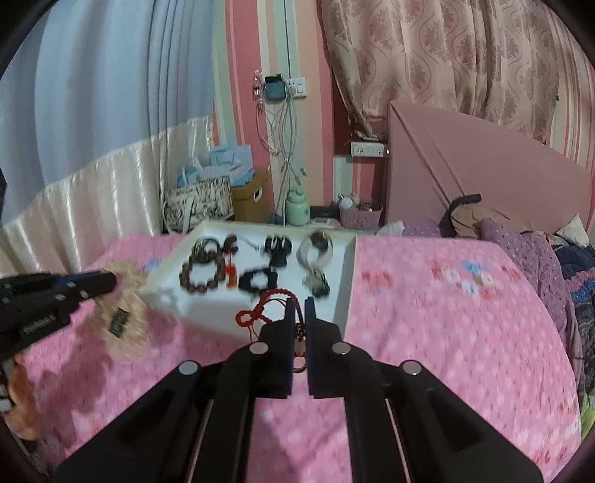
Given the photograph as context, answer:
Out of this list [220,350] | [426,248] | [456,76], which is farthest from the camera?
[456,76]

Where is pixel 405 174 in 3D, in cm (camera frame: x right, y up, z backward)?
(43.7, 27.9, -83.2)

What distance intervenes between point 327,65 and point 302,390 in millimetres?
1035

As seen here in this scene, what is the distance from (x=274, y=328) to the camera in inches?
3.61

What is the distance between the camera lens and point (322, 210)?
43.09 inches

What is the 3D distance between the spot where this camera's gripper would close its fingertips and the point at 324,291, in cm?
20.7

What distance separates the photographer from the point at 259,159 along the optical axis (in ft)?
3.326

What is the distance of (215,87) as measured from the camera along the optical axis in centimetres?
81.7

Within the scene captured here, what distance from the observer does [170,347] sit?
0.264m

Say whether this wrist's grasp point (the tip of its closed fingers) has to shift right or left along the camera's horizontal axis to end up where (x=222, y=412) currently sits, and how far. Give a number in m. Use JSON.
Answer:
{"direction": "left", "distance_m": 0.021}

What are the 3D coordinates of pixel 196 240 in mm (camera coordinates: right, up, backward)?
(-216, 7, -454)

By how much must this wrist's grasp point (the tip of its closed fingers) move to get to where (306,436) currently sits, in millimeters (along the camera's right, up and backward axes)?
(8, -161, -45)

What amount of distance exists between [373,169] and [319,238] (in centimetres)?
73.4

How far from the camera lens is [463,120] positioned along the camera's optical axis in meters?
0.700

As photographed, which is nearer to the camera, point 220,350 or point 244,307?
point 220,350

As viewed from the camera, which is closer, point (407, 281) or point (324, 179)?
point (407, 281)

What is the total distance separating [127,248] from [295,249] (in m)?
0.428

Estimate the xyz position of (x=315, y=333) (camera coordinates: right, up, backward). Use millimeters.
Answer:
(7, -37, -89)

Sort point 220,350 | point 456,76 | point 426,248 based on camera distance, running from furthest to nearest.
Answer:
point 456,76
point 426,248
point 220,350

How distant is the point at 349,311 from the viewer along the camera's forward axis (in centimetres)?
26.8

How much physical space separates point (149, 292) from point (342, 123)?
36.20 inches

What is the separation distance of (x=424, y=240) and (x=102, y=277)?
51.3cm

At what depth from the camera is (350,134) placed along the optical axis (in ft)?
2.943

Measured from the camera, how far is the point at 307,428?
0.181m

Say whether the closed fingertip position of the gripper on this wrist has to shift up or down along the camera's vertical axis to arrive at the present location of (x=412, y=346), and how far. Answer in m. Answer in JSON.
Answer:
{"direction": "down", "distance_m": 0.095}

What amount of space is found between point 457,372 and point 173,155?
975 millimetres

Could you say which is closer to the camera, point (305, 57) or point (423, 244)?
point (423, 244)
